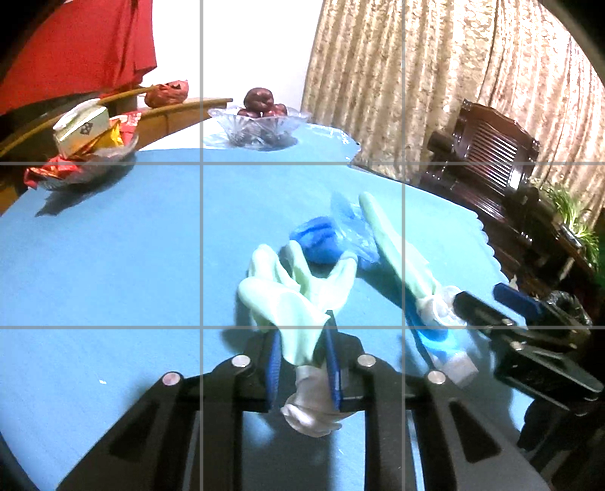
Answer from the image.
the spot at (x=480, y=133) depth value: 1137 millimetres
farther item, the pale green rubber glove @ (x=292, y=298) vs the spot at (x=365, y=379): The pale green rubber glove @ (x=292, y=298)
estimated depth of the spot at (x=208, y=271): 207 millimetres
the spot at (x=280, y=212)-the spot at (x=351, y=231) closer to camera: The spot at (x=351, y=231)
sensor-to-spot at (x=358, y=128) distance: 1924 millimetres
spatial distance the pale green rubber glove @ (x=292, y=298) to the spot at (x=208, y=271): 128 millimetres
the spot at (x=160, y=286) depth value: 184 millimetres
